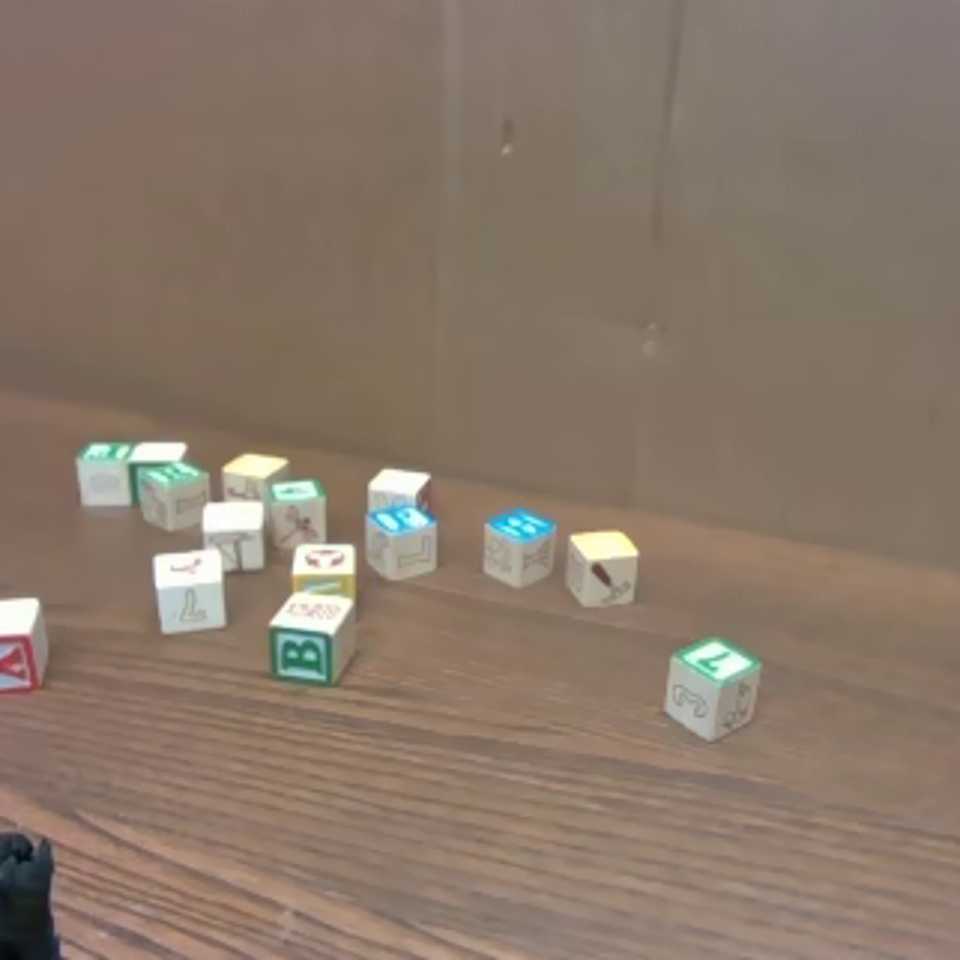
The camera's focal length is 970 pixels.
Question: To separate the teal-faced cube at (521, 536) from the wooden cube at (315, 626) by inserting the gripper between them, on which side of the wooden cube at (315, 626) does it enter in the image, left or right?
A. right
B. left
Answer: A

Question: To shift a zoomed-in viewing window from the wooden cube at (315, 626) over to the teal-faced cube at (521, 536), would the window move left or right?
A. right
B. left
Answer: A

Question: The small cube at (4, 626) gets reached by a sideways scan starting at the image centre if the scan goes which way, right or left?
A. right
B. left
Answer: B

